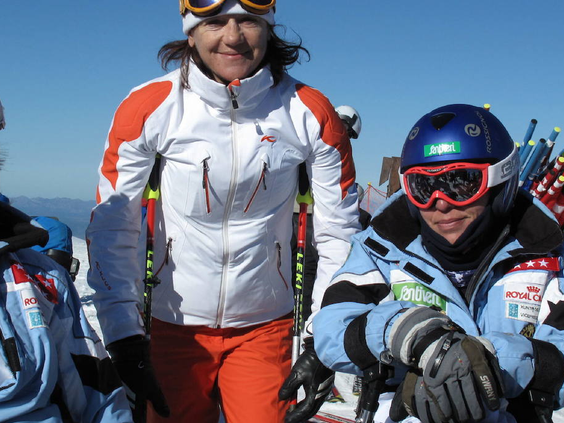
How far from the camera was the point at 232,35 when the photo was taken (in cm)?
266

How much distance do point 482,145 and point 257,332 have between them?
129cm

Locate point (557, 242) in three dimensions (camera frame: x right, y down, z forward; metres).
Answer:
(0.96, 0.11, 2.21)

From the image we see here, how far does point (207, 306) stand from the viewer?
277 centimetres

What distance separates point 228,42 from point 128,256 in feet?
3.31

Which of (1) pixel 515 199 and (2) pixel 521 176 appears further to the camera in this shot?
(2) pixel 521 176

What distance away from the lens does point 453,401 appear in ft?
5.81

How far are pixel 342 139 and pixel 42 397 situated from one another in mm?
1663

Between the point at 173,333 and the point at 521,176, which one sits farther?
the point at 521,176

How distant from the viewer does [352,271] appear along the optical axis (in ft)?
8.11

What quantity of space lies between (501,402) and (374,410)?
0.52 metres

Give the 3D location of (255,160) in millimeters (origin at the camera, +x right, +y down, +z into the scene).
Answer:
(-113, -220, 2693)

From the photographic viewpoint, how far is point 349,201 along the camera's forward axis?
2.90 meters

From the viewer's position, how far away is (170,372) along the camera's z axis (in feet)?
9.15

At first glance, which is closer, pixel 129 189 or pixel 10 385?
pixel 10 385

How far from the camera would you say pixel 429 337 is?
1891 millimetres

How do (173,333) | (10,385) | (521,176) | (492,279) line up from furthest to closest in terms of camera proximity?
(521,176) → (173,333) → (492,279) → (10,385)

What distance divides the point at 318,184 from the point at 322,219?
0.55 ft

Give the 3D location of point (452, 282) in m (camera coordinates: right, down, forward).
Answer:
(0.64, 0.27, 2.38)

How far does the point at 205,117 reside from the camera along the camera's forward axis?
2.68 meters

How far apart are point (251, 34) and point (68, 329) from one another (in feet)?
4.70

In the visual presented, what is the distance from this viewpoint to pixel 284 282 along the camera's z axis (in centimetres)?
294

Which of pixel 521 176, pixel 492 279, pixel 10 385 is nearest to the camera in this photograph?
pixel 10 385
